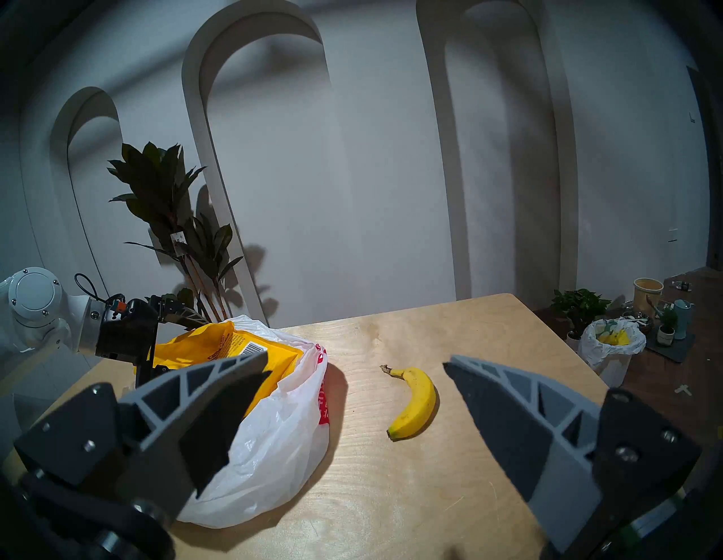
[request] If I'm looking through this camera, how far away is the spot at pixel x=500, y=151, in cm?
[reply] 156.3 cm
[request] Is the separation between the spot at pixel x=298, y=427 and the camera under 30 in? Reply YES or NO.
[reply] YES
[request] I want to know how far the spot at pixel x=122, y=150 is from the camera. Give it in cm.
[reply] 106.9 cm
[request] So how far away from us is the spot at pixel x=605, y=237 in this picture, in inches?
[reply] 58.3 in
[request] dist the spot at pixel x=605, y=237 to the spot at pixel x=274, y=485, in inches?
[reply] 82.1 in
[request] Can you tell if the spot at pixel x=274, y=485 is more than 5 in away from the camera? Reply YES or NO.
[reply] YES
